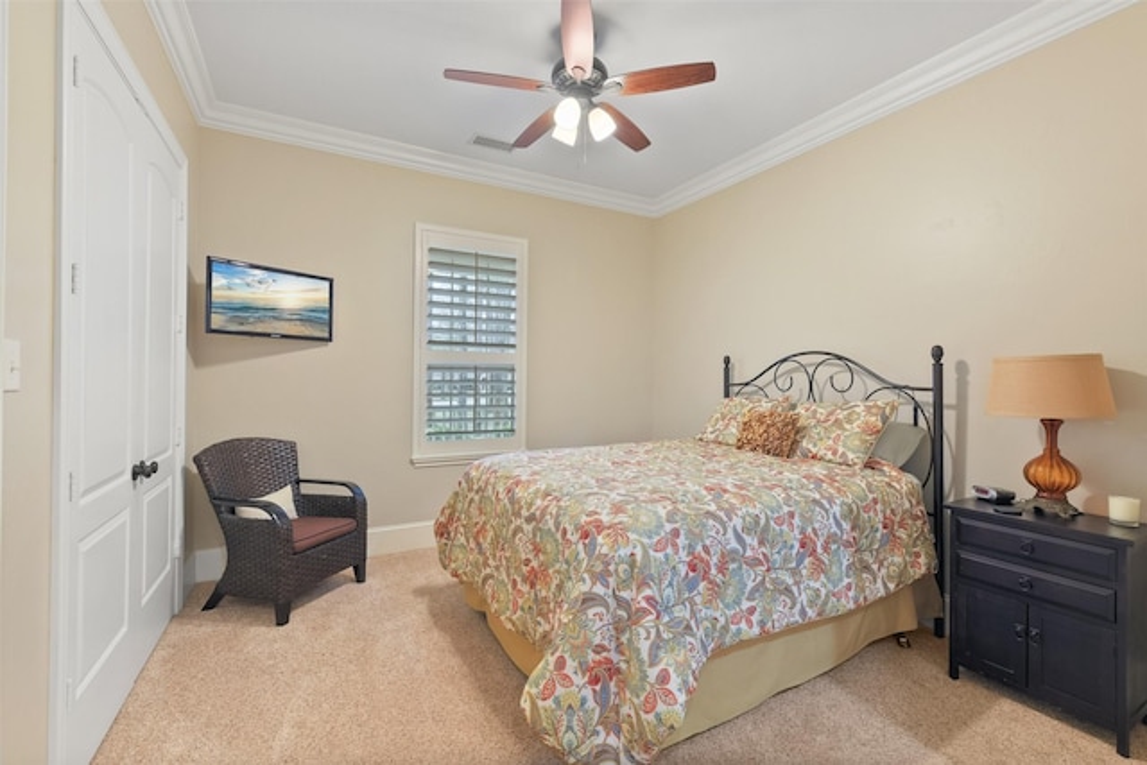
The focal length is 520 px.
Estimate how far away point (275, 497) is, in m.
3.191
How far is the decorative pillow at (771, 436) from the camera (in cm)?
308.6
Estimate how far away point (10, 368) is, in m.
1.271
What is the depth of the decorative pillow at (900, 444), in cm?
281.6
